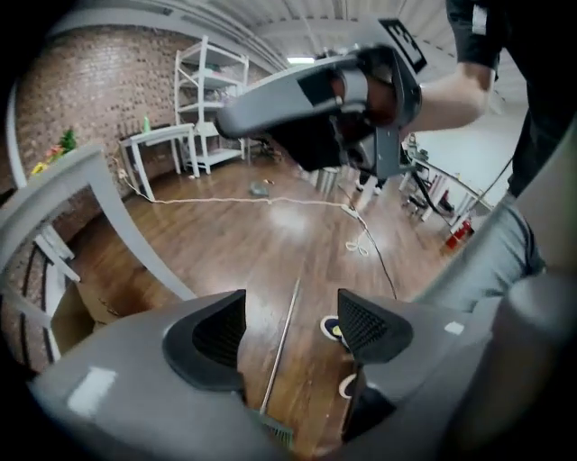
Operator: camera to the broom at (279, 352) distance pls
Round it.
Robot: 18 inches
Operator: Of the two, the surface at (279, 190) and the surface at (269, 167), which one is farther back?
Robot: the surface at (269, 167)
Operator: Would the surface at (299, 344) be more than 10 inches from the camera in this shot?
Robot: yes
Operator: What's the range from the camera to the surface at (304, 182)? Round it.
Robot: 71 inches
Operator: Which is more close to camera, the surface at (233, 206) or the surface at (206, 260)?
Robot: the surface at (206, 260)
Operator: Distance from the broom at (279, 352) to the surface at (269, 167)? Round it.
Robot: 90 inches
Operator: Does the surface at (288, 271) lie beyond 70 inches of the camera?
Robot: no
